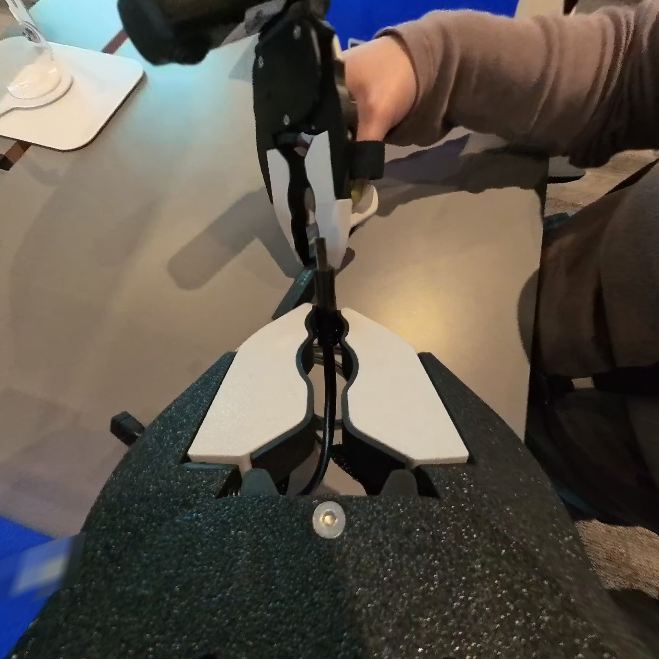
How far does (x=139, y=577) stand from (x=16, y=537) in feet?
0.88

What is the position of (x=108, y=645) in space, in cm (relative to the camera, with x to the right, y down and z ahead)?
(-2.9, 4.1, 3.6)

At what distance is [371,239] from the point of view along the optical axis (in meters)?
0.28

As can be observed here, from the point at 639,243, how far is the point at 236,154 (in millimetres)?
370

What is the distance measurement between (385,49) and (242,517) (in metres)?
0.27

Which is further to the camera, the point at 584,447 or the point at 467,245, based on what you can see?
the point at 467,245

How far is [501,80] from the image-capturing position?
21.9cm

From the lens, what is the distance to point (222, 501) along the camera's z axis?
0.05 meters

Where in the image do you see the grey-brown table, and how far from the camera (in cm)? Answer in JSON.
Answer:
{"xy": [125, 231], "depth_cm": 28.6}

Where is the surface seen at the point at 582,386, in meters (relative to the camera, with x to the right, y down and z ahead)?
(0.193, 0.044, 0.211)

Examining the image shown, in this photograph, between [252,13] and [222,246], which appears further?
[222,246]

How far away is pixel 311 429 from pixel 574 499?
0.35 meters

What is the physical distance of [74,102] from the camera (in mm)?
343

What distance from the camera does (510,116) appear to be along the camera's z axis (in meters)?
0.24

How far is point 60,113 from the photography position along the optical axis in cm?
33.7

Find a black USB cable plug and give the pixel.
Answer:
(323, 289)

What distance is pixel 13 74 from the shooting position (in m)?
0.36

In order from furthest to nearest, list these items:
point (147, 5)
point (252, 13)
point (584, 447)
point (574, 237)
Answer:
point (574, 237)
point (584, 447)
point (252, 13)
point (147, 5)

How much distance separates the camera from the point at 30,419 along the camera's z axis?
0.23m

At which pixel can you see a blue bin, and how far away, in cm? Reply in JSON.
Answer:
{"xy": [360, 21], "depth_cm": 29.3}
